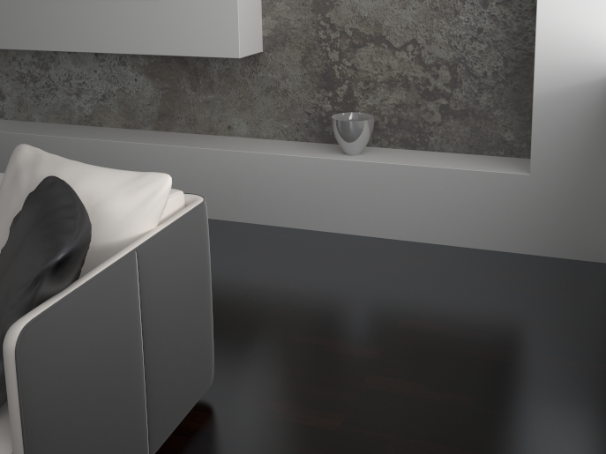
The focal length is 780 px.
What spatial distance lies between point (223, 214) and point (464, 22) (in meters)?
1.60

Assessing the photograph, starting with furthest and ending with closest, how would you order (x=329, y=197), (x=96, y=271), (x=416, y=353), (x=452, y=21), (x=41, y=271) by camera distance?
(x=329, y=197)
(x=452, y=21)
(x=416, y=353)
(x=96, y=271)
(x=41, y=271)

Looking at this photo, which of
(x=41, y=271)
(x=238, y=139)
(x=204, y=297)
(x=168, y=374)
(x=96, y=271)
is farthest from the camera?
(x=238, y=139)

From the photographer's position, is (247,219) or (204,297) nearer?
(204,297)

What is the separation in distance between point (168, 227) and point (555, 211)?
203 cm

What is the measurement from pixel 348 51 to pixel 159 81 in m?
1.15

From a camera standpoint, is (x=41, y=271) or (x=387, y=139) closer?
(x=41, y=271)

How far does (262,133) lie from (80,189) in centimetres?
217

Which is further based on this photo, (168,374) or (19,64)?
(19,64)

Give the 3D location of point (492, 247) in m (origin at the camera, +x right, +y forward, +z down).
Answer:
(0.90, 3.70, 0.10)

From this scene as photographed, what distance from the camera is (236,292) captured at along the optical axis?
3349 millimetres

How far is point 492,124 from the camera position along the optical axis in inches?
149

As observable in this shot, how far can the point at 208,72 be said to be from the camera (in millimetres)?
4255

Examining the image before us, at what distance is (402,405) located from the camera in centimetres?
254

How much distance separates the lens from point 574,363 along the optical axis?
8.97ft

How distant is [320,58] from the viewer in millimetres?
3990

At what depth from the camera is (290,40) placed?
4018 millimetres

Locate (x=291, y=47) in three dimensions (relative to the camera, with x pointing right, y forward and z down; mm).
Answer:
(-63, 4027, -945)

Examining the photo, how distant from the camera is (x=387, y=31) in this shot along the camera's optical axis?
381cm

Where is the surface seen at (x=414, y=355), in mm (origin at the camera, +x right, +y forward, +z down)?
(392, 2819, 446)

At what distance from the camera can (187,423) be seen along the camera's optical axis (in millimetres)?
2489

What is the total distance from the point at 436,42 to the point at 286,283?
4.57 feet

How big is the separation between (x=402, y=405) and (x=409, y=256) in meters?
1.20
